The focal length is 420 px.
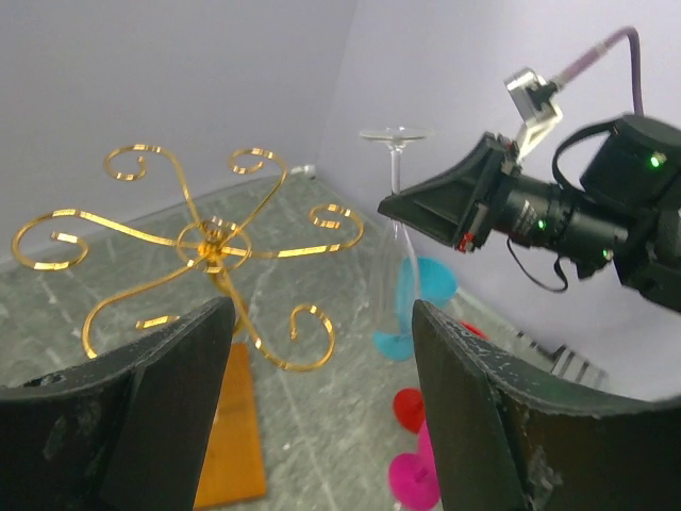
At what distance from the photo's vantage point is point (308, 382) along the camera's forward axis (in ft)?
2.041

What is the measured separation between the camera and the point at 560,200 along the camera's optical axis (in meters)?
0.349

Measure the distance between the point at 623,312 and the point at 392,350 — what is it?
1.357ft

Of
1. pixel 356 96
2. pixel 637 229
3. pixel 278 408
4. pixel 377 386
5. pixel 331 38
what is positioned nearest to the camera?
pixel 637 229

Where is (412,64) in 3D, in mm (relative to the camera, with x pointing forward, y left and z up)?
(804, -142, 376)

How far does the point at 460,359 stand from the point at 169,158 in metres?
0.758

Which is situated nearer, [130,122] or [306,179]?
[130,122]

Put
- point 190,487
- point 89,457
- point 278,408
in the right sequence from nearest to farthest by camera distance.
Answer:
point 89,457 < point 190,487 < point 278,408

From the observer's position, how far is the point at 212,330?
123 mm

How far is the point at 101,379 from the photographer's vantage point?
74mm

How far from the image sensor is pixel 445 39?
0.746 m

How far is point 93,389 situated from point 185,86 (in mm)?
727

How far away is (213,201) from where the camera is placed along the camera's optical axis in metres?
0.870

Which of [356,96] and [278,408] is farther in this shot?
[356,96]

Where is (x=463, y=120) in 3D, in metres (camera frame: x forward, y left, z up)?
(0.780, -0.233, 0.258)

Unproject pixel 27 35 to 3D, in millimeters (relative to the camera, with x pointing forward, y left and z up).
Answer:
(498, 377, 268)

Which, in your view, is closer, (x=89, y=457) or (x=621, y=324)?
(x=89, y=457)

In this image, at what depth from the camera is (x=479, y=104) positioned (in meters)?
0.749

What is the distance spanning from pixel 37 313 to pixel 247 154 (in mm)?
493

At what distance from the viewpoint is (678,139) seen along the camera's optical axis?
0.976 ft

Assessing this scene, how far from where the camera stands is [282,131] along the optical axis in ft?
3.030

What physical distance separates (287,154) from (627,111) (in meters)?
0.668

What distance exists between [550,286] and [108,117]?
2.684ft
